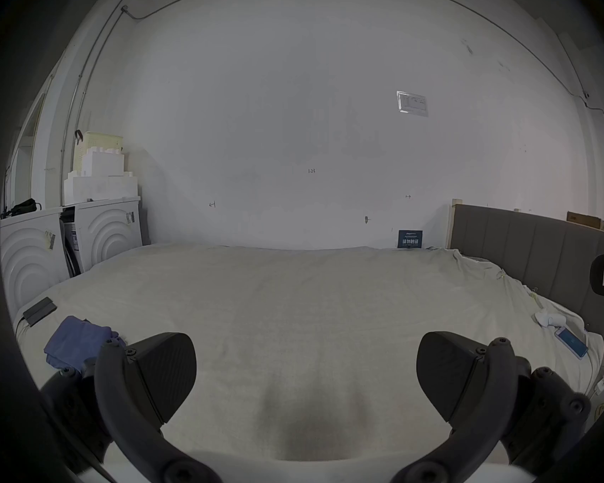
From where the picture was taken, the spot at pixel column 351, row 291 is about 63cm away.
When the spot at pixel column 373, row 384 and the spot at pixel column 359, row 325 are compared by camera distance, the farther is the spot at pixel column 359, row 325.
The direct distance between the spot at pixel column 325, row 317 and the spot at pixel column 386, row 202 works out to 90cm.
The z-distance from the camera to the spot at pixel column 168, row 174 is 119cm.
The spot at pixel column 325, row 317 sits 50cm from the camera.
Seen from the camera, the spot at pixel column 309, row 74 lies at a depth of 98cm.
Measured from the camera, the spot at pixel column 386, row 202 is 115cm away.
